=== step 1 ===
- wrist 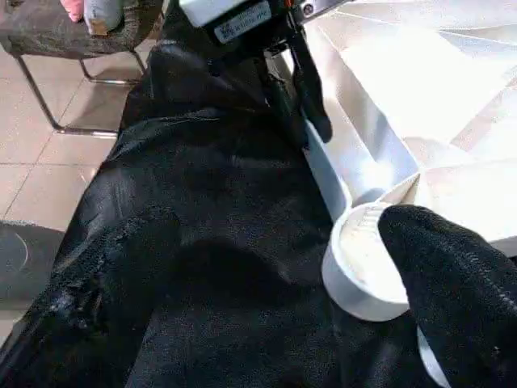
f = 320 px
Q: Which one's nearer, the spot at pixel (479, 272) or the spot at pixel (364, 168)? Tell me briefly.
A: Should be the spot at pixel (479, 272).
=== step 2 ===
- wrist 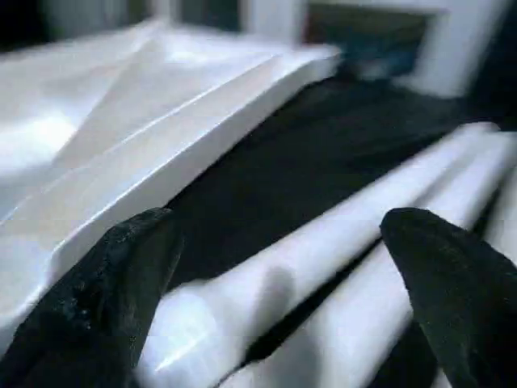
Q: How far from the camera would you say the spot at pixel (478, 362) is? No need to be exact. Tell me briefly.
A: Close to 6 cm.
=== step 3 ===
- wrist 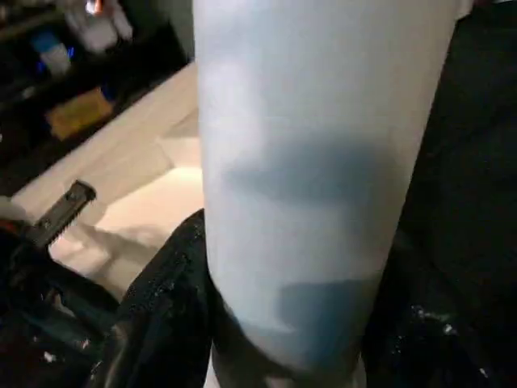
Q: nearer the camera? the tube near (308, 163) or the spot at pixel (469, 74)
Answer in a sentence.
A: The tube near (308, 163) is nearer the lens.
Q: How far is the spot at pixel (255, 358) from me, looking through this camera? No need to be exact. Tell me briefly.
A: 7 cm from the camera.
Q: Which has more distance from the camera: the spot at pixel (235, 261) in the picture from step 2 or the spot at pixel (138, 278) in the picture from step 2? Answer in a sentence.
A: The spot at pixel (235, 261) in the picture from step 2 lies farther out.
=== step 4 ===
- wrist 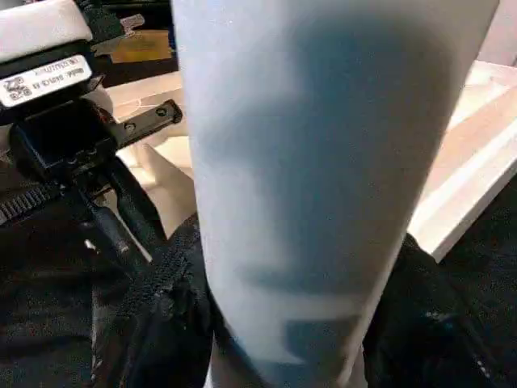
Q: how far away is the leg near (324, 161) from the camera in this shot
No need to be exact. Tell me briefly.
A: Roughly 5 cm.
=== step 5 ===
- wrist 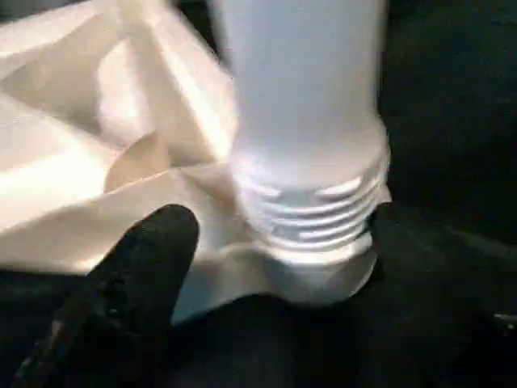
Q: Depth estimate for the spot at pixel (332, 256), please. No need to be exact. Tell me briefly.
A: About 9 cm from the camera.
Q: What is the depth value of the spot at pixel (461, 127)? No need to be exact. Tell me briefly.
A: Roughly 17 cm from the viewpoint.
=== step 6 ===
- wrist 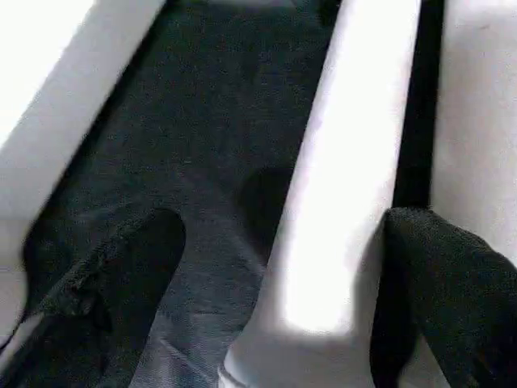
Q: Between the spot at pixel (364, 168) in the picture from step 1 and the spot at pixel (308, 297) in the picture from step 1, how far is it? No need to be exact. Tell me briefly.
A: Straight line: 12 cm.
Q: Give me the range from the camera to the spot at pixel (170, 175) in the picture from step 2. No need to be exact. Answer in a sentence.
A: I'd say 25 cm.
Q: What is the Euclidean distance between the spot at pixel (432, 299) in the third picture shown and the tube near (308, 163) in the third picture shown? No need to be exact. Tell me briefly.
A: Around 4 cm, point to point.
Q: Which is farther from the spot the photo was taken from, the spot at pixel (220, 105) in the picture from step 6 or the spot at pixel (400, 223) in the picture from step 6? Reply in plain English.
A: Farther: the spot at pixel (220, 105) in the picture from step 6
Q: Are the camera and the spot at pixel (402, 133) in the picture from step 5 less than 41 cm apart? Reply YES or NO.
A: YES
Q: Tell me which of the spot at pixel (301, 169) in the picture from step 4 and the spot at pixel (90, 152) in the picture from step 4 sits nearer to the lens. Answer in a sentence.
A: It's the spot at pixel (301, 169) in the picture from step 4.
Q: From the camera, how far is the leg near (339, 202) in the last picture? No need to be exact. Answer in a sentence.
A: I'd say 9 cm.
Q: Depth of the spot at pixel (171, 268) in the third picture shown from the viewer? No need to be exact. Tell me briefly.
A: Maybe 7 cm.
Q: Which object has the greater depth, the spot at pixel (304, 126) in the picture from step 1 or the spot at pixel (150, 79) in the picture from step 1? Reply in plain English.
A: The spot at pixel (150, 79) in the picture from step 1, by depth.
